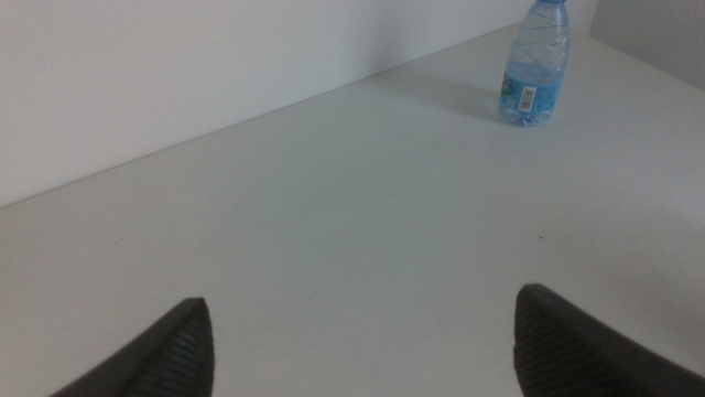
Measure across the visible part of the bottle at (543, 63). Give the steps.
Physical span ≈ 6.0 cm
Opposite edges: (509, 55), (564, 68)
Span in the image = √((564 - 509)² + (68 - 55)²) = 57 px
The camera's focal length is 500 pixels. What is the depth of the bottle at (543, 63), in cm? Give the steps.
Distance from the camera = focal length × physical span / span in the image = 500 × 6.0 / 57 = 52.6 cm
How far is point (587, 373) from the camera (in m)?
0.087
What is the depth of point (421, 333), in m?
0.408
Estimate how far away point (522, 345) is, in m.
0.114
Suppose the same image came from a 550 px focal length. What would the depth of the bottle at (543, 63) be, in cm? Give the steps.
Distance from the camera = focal length × physical span / span in the image = 550 × 6.0 / 57 = 57.9 cm
